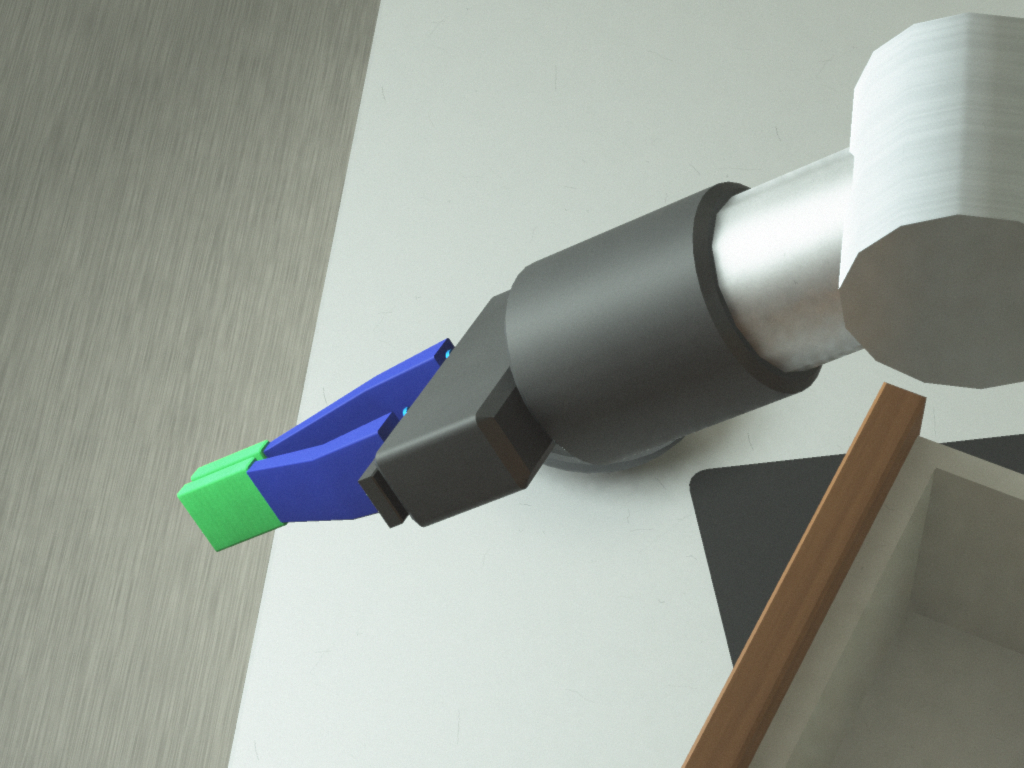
[INFO] viewer distance to the spot at column 648, row 457: 1.46 m
[INFO] viewer distance to the spot at column 638, row 654: 1.43 m
[INFO] viewer distance to the spot at column 510, row 612: 1.44 m
[INFO] viewer distance to the spot at column 636, row 354: 0.98 m
[INFO] viewer distance to the spot at column 881, row 626: 0.92 m
[INFO] viewer distance to the spot at column 884, row 40: 1.66 m
[INFO] distance from the spot at column 881, row 626 to the spot at column 715, row 740: 0.10 m
[INFO] the spot at column 715, row 740 depth value: 0.83 m
